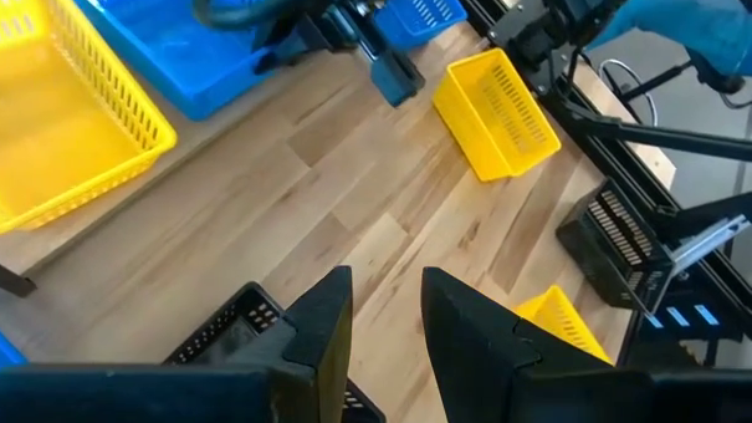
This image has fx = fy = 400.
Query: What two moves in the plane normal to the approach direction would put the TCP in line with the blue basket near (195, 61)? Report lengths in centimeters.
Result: Slide 15.9 centimetres to the left and 6.4 centimetres up.
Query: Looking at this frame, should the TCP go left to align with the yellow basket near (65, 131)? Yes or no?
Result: Yes.
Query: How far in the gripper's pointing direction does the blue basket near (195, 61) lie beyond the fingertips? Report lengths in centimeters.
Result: 29.5 centimetres in the pointing direction.
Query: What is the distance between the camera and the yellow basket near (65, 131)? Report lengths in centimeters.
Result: Roughly 29.0 centimetres.
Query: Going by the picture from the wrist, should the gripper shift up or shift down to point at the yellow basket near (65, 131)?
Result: The answer is up.
